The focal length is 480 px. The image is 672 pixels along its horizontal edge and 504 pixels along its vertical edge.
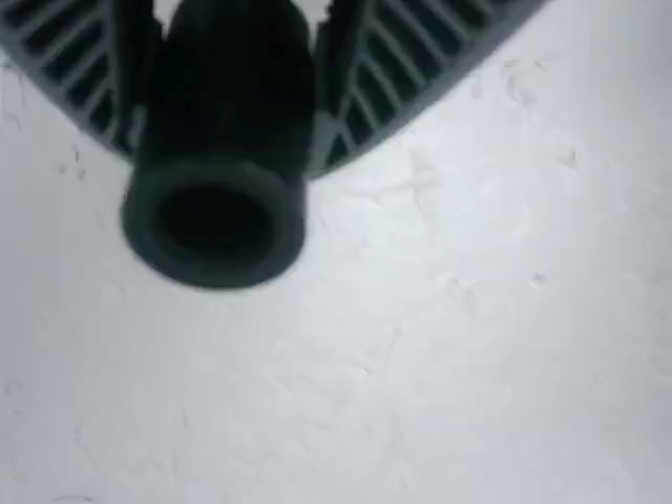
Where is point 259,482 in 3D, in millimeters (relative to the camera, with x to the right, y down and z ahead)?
(-38, 128, 258)

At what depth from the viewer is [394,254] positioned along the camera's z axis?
24.5cm

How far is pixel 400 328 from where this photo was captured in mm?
241

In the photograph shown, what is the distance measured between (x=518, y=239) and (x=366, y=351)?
0.092 meters

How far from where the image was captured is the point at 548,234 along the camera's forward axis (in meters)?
0.223

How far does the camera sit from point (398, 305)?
242 mm

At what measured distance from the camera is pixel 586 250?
0.217 m

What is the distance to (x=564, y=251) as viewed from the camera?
220 mm

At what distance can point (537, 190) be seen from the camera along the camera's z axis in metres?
0.226

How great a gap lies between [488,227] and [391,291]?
57mm

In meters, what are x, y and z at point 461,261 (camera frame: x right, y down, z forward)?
(0.065, 0.009, 0.234)

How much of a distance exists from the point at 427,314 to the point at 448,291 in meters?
0.015

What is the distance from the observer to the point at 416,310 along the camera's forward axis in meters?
0.239

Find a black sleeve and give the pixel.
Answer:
[215,215]
